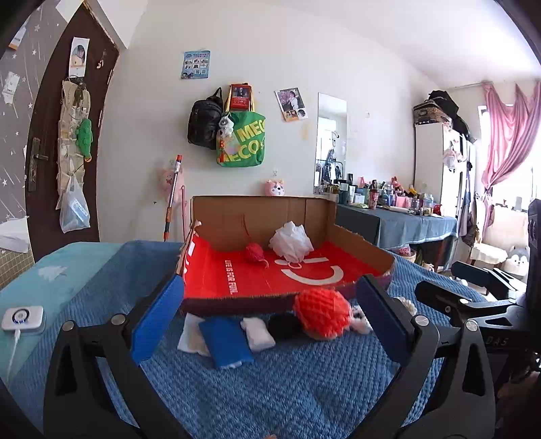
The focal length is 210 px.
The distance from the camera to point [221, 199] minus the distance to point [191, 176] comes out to -90.1 cm.
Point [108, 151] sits 117.0 cm from the camera.
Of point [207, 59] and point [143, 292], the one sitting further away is point [207, 59].
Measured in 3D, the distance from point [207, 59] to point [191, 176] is 93.7 cm.
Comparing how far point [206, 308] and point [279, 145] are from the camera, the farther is point [279, 145].
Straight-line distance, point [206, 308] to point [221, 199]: 28.3 cm.
